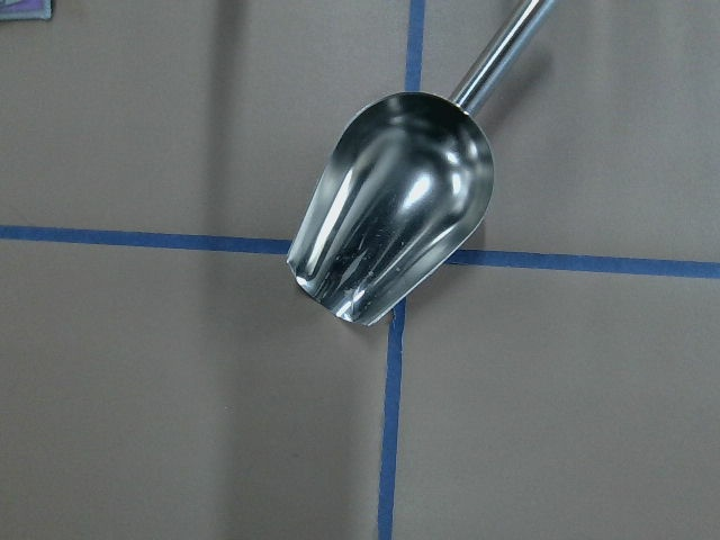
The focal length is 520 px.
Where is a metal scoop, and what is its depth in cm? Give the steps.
Location: (395, 226)
Edge pixels: (354, 118), (493, 179)
Apparent size = sqrt((493 - 354)^2 + (179 - 118)^2) = 152 px
True size ≈ 8.9 cm
Distance from the camera = focal length * true size / apparent size = 520 * 8.9 / 152 = 30.4 cm
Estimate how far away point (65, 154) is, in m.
0.368
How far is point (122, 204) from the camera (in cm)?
36.3
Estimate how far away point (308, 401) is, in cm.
34.8
